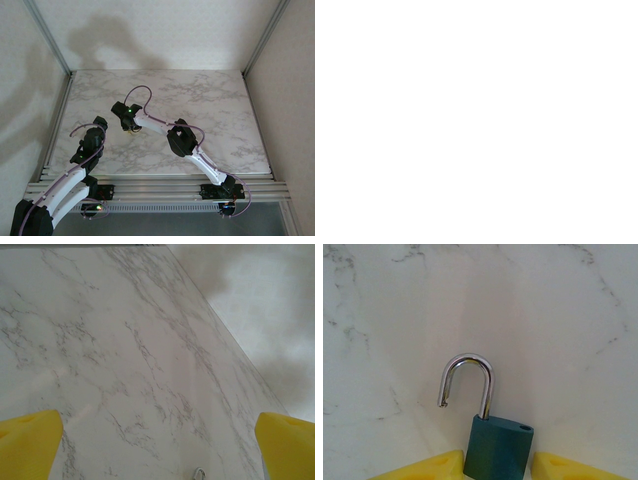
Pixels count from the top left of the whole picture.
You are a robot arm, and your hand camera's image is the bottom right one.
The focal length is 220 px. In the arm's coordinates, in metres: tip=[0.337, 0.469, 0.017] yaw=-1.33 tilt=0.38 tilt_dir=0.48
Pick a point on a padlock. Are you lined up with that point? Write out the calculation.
Padlock: pixel (498, 450)
Spot straight below the gripper: (499, 461)
Gap right in the image ≈ 0.000 m
Gap up in the image ≈ 0.009 m
Image right, in the arm's axes = (cos(yaw), sin(yaw)) = (cos(-1.33), sin(-1.33)) = (0.238, -0.971)
Image up, in the arm's axes = (-sin(yaw), cos(yaw)) = (0.971, 0.238)
Move = gap right × image right + gap up × image up = 0.000 × (0.238, -0.971) + 0.009 × (0.971, 0.238) = (0.009, 0.002) m
Target = tip + move = (0.337, 0.469) + (0.009, 0.002) = (0.346, 0.471) m
Distance to move = √(0.009² + 0.002²) = 0.009 m
Lined up (within 0.02 m)? 0.009 < 0.02, so yes
